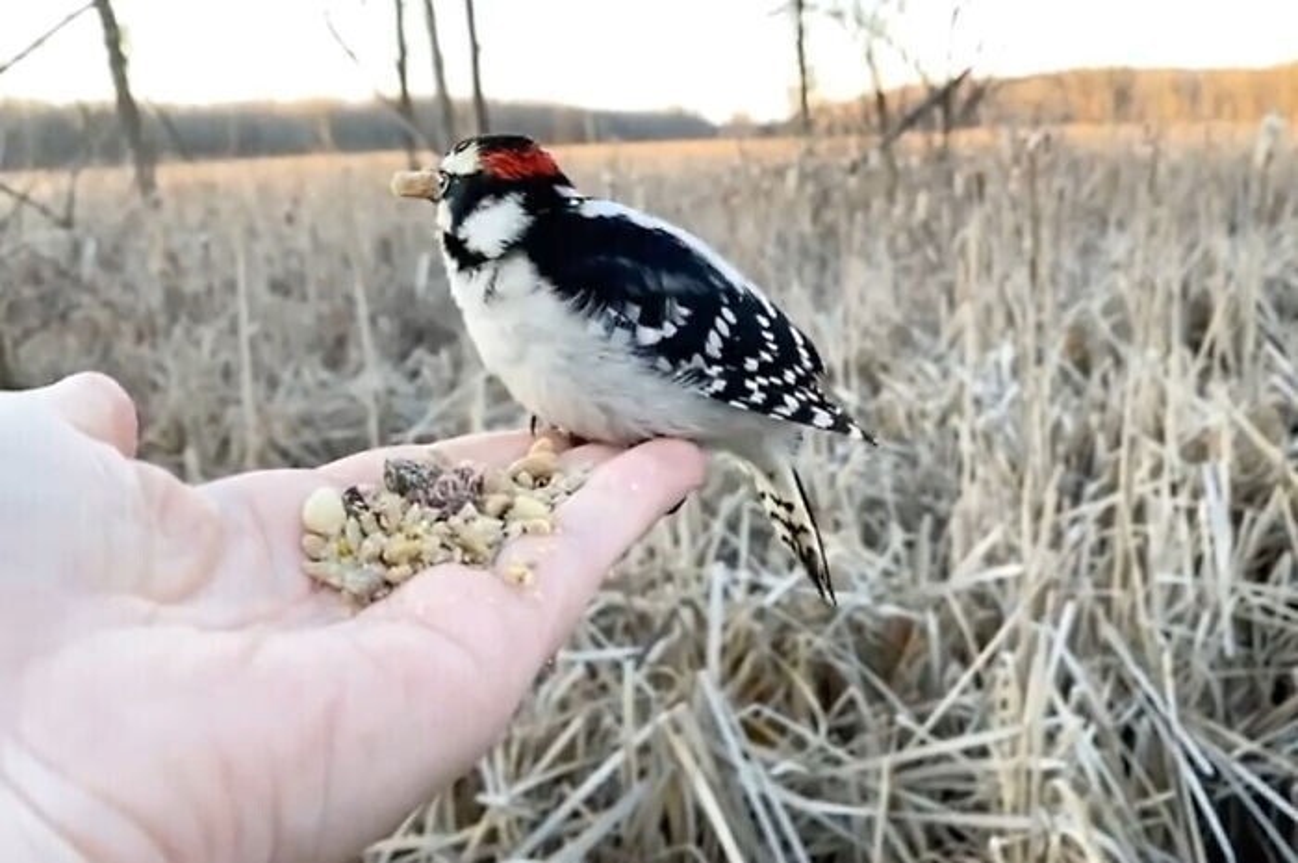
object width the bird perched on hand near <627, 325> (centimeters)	5.9
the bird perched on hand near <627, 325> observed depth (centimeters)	57.7
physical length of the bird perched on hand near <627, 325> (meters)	0.150
